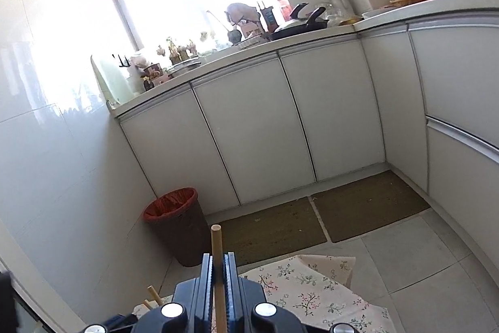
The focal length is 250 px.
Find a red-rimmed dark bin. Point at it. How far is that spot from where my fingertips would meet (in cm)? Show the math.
Where the fingertips would meet: pixel (221, 269), depth ~ 12.9 cm
Red-rimmed dark bin: pixel (175, 215), depth ~ 99.3 cm
Ahead = object depth - fingertip depth = 99.3 - 12.9 = 86.4 cm
Right of the fingertips ~ -17.8 cm
Down from the fingertips ~ 2.2 cm
Distance = sqrt(ahead**2 + right**2 + down**2) = sqrt(86.4**2 + (-17.8)**2 + 2.2**2) = 88.2 cm
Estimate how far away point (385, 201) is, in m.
0.95
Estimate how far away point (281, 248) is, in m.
1.01
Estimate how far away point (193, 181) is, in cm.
123.4
